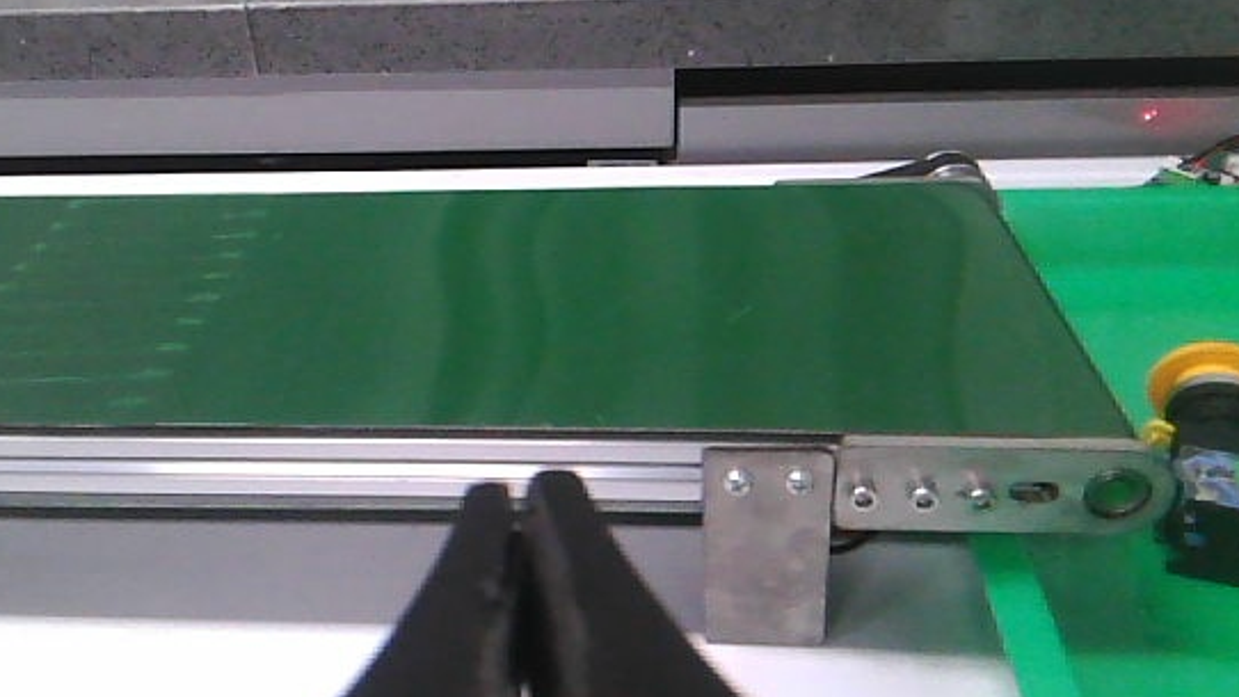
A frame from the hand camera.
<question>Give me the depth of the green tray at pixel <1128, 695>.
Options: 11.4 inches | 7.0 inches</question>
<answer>11.4 inches</answer>
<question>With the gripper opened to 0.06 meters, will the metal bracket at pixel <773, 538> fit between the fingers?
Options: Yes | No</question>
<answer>Yes</answer>
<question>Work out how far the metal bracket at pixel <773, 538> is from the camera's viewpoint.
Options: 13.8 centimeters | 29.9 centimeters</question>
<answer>29.9 centimeters</answer>
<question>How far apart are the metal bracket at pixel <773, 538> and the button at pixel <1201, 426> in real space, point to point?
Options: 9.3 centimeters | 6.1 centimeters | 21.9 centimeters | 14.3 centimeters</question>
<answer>14.3 centimeters</answer>
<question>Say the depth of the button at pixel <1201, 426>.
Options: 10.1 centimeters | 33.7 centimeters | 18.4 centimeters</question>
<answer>33.7 centimeters</answer>
